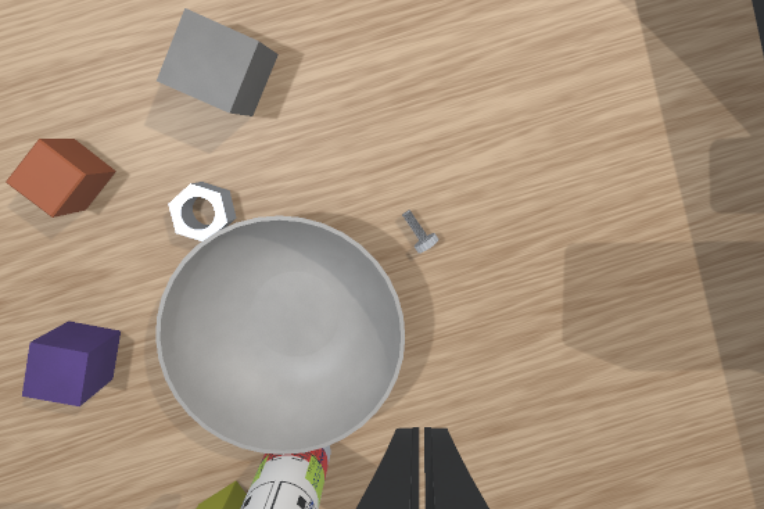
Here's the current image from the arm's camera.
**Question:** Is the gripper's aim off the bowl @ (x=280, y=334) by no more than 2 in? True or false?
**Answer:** false

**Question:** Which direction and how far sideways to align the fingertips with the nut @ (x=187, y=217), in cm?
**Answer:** left 17.5 cm

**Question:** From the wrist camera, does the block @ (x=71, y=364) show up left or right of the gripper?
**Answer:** left

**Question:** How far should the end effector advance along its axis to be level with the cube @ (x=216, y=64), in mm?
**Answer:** approximately 225 mm

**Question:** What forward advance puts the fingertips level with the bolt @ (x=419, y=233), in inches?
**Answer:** approximately 10.5 in

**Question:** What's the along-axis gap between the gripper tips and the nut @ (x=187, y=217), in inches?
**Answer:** approximately 10.3 in

